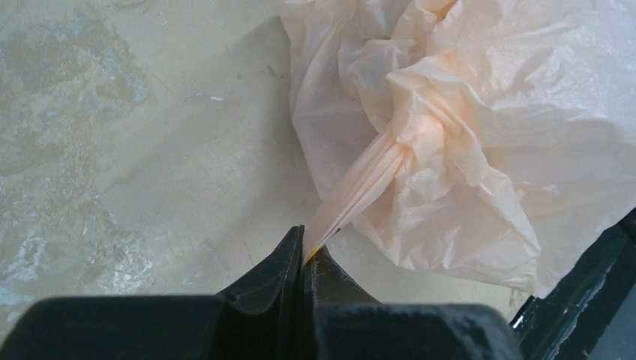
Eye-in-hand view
nearer item, the point at (x=349, y=232) vs the point at (x=56, y=172): the point at (x=56, y=172)
depth to the point at (x=298, y=19): 253mm
range the point at (x=91, y=191) to the point at (x=231, y=172): 100mm
